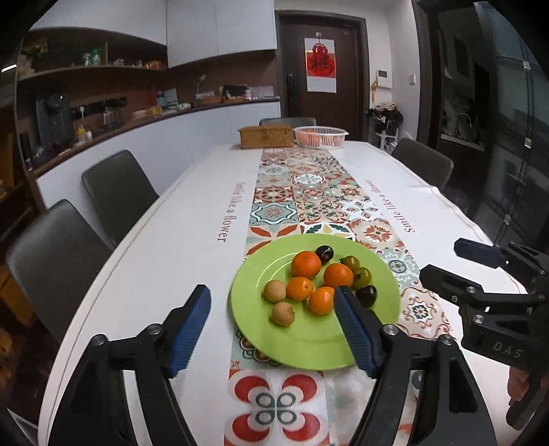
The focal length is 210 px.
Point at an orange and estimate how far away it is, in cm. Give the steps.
Location: (305, 263)
Edges: (291, 262), (321, 266)
Size in the image = sqrt((321 - 291)^2 + (266 - 262)^2) = 30 px
Real size: about 4.0 cm
Distance = focal length * real size / size in the image = 210 * 4.0 / 30 = 28.0 cm
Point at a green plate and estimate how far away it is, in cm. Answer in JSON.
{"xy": [313, 342], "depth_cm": 20.7}
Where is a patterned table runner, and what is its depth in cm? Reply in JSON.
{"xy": [305, 192], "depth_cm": 53.2}
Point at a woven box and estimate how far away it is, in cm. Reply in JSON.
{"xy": [256, 137], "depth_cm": 93.2}
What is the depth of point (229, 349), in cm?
21.6
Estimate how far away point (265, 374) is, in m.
0.189
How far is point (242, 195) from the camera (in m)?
0.538
